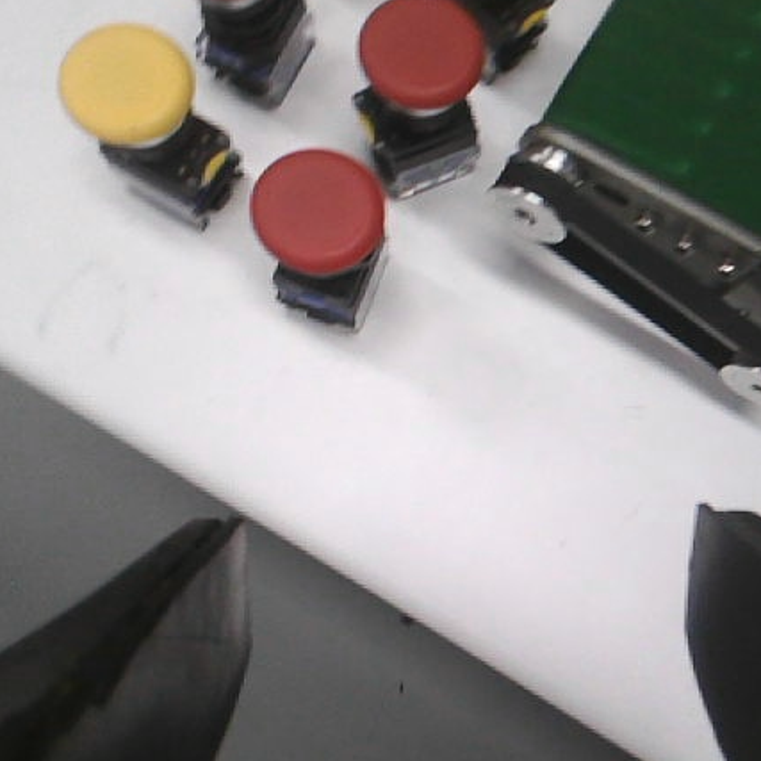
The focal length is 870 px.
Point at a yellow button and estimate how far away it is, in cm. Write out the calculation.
Position in the image: (123, 77)
Endpoints: (59, 84), (193, 84)
Apparent size = 193 - 59 = 134 px
Real size ~ 3.7 cm
Distance from the camera = focal length * real size / apparent size = 870 * 3.7 / 134 = 24.0 cm
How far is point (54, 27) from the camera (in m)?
0.335
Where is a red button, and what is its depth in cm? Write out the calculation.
Position in the image: (421, 43)
Endpoints: (359, 52), (483, 52)
Apparent size = 483 - 359 = 124 px
Real size ~ 3.7 cm
Distance from the camera = focal length * real size / apparent size = 870 * 3.7 / 124 = 26.0 cm
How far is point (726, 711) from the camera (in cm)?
10.5
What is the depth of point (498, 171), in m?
0.335
